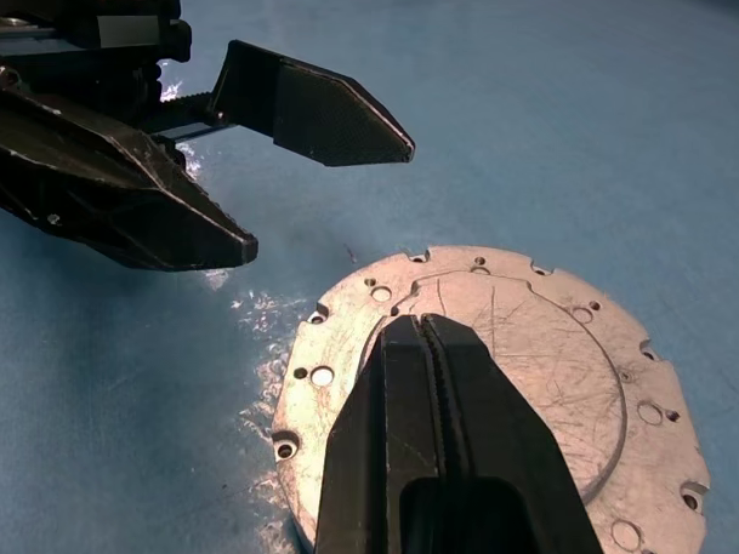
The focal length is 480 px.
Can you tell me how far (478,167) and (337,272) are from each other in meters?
0.105

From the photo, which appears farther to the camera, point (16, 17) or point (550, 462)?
point (16, 17)

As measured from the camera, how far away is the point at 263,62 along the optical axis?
0.518 feet

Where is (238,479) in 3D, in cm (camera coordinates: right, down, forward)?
(-3.7, 5.7, 13.3)

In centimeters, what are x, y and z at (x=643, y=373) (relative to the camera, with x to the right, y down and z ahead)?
(6.6, 2.3, 11.4)

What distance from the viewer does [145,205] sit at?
94 mm

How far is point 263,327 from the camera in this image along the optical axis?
6.63 inches

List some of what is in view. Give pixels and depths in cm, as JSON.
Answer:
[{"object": "lid", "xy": [518, 349], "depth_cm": 11.3}]

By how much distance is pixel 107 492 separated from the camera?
0.128 metres

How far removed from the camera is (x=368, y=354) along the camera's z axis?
0.371ft

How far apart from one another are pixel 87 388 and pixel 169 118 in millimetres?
92

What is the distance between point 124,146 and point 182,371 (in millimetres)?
83

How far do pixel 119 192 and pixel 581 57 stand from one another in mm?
353

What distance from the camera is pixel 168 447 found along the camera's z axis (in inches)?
5.41

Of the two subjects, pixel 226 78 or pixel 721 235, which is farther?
pixel 721 235

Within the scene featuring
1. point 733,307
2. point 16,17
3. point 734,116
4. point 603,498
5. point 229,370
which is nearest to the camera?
point 603,498

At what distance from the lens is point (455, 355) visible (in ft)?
0.267

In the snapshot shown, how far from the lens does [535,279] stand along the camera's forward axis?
13.4cm
